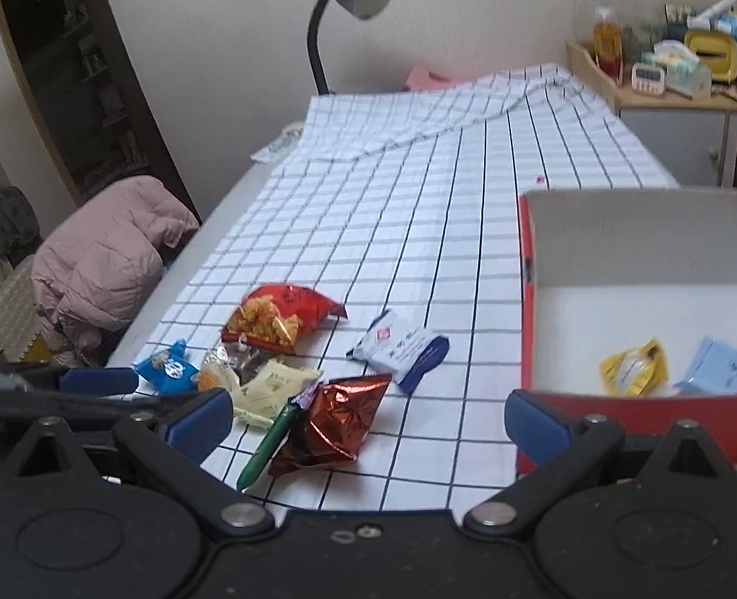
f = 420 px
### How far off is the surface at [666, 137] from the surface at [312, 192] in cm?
73.2

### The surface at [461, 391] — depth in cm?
34.3

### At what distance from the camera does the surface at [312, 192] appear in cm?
70.2

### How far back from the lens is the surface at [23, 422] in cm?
11.6

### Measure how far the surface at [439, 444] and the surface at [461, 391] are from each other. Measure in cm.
5.2

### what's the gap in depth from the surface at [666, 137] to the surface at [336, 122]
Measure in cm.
23.1

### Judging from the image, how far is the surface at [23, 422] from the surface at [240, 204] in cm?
68.4

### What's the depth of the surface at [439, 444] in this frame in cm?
31.1

